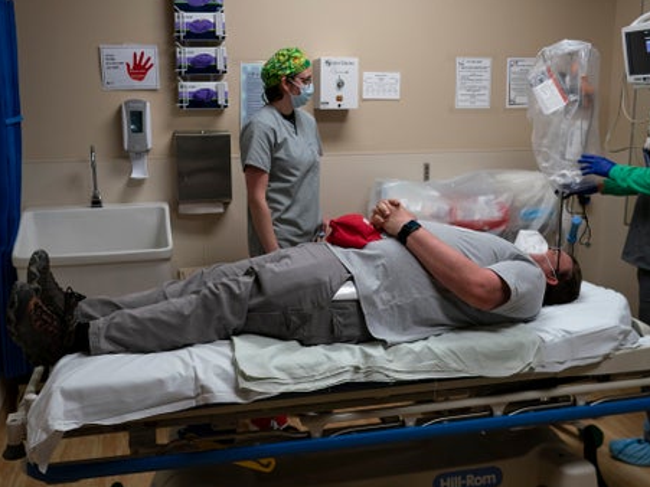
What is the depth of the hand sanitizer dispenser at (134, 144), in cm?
323.6
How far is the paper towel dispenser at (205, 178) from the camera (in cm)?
334.0
